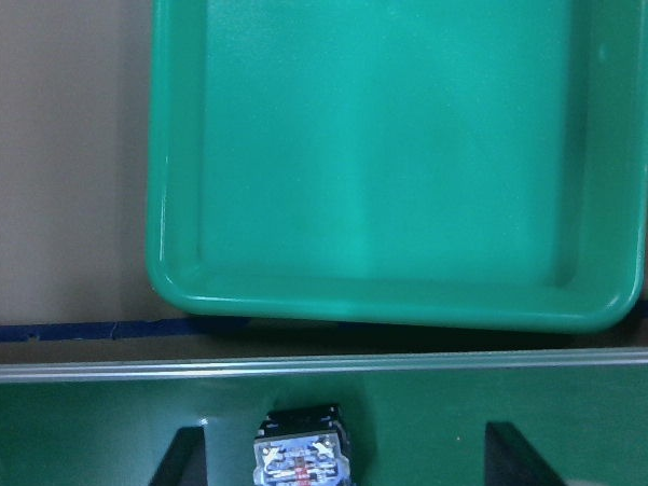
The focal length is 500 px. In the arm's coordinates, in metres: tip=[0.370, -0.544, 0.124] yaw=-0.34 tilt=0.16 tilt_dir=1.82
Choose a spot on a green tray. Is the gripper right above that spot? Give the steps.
Green tray: pixel (428, 162)
Going straight down, the gripper lands at: (345, 394)
Error right in the picture ≈ 0.046 m
Error up in the picture ≈ 0.112 m
Picture right, in the arm's axes = (cos(yaw), sin(yaw)) = (cos(-0.34), sin(-0.34)) = (0.943, -0.333)
Picture up, in the arm's axes = (-sin(yaw), cos(yaw)) = (0.333, 0.943)
Move = error right · picture right + error up · picture up = 0.046 · (0.943, -0.333) + 0.112 · (0.333, 0.943) = (0.081, 0.090) m
Target = tip + move = (0.370, -0.544) + (0.081, 0.090) = (0.451, -0.454) m
Distance to move = √(0.081² + 0.090²) = 0.121 m
Lined up (within 0.02 m)? 0.121 ≥ 0.02, so no
